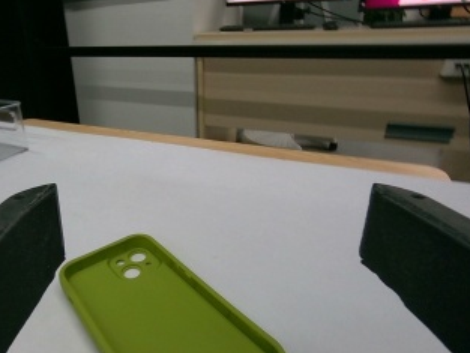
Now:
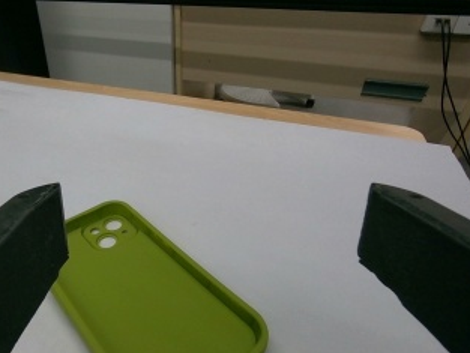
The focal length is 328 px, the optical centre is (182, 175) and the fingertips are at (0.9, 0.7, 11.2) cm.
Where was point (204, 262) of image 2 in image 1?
[225, 292]
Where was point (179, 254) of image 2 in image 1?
[200, 285]
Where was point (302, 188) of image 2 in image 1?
[322, 225]
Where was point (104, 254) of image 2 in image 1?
[128, 284]
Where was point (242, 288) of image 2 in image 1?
[261, 318]
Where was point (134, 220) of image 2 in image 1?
[157, 252]
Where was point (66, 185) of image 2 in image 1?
[94, 219]
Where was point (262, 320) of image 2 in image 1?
[281, 349]
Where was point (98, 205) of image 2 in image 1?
[123, 238]
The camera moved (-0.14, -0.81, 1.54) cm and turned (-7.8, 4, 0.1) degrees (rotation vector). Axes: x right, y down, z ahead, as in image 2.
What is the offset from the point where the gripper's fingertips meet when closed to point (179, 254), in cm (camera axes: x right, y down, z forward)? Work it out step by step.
Same point in image 1: (200, 285)
Lens distortion: small
Without the rotation = (200, 285) rotated by (7.8, -4, -0.1) degrees = (177, 237)
Disparity in y = 237 - 254 = -17 px
Pixels from centre = 237 - 175 = 62 px
Depth = (focal length * move down - pixels from centre * move ahead) / disparity = (328 * (-0.81) - 62 * 1.54) / (-17) = (-265.68 - 95.48) / (-17) = -361.16 / (-17) = 21.2 cm
Right of the camera = (x - centre x) * depth / focal length = (179 - 182) * 21.2 / 328 = -0.2 cm
Down from the camera = (y - centre y) * depth / focal length = (254 - 175) * 21.2 / 328 = 5.1 cm
From the fingertips = (right, down, depth) - fingertips = (-0.2, 5.1, 21.2) - (0.9, 0.7, 11.2) = (-1.1, 4.4, 10.0) cm
Between the fingers? no
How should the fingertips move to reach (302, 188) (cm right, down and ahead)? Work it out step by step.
Same point in image 1: (322, 225)
Lens distortion: small
Without the rotation = (322, 225) rotated by (7.8, -4, -0.1) degrees = (294, 179)
Disparity in y = 179 - 188 = -9 px, too small to triangulate
Estimated depth: about 28.8 cm
Right of the camera = (x - centre x) * depth / focal length = (302 - 182) * 28.8 / 328 = 10.5 cm
Down from the camera = (y - centre y) * depth / focal length = (188 - 175) * 28.8 / 328 = 1.1 cm
From the fingertips = (right, down, depth) - fingertips = (10.5, 1.1, 28.8) - (0.9, 0.7, 11.2) = (9.6, 0.4, 17.6) cm
Between the fingers? no
